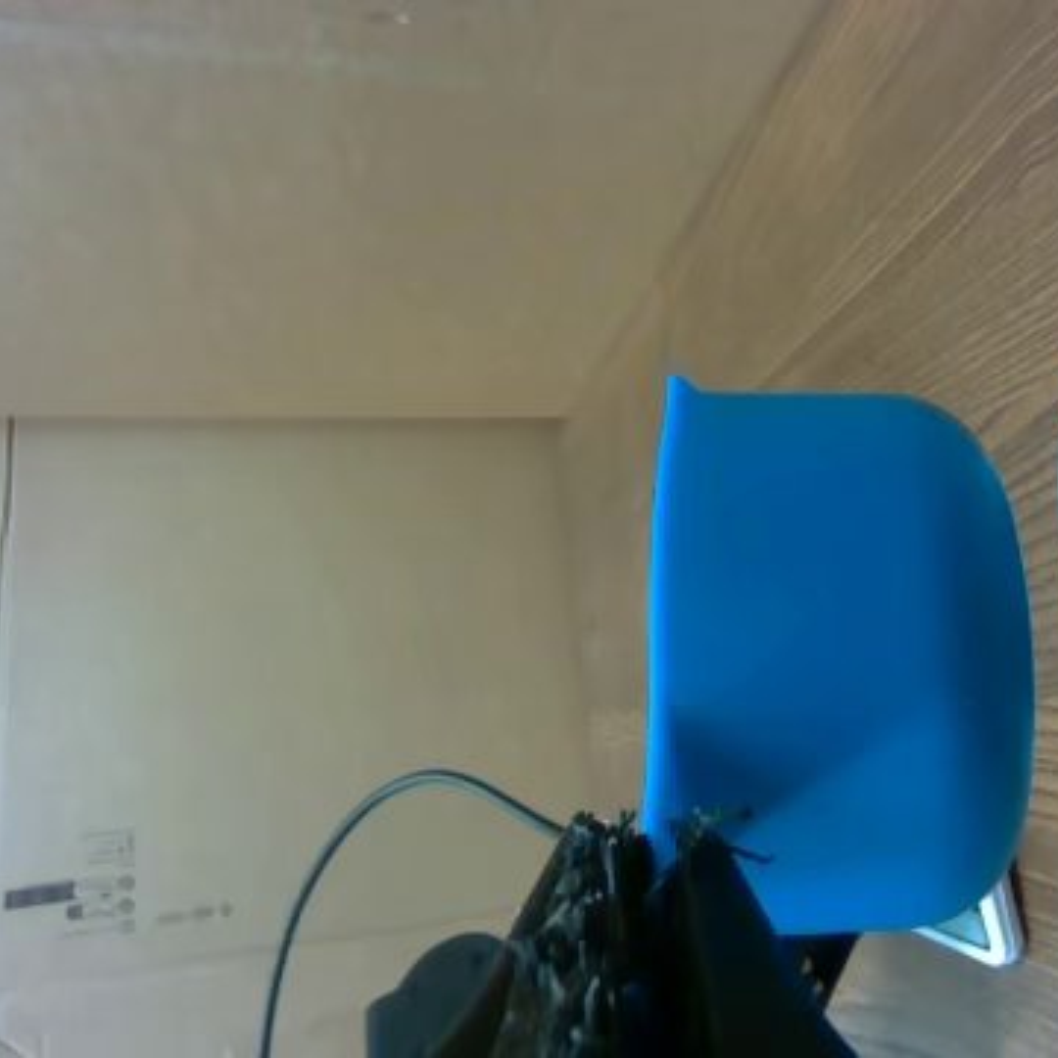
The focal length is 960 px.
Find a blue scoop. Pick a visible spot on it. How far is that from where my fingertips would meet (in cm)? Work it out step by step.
Where the fingertips would meet: pixel (665, 874), depth ≈ 9.5 cm
Blue scoop: pixel (841, 650), depth ≈ 10.1 cm
Ahead = object depth - fingertip depth = 10.1 - 9.5 = 0.6 cm
Right of the fingertips ≈ 1.9 cm
Down from the fingertips ≈ -2.1 cm
Straight-line distance = √(ahead² + right² + down²) = √(0.6² + 1.9² + (-2.1)²) = 2.9 cm
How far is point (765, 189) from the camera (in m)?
0.600
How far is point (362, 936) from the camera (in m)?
1.103
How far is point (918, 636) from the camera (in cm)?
10.3
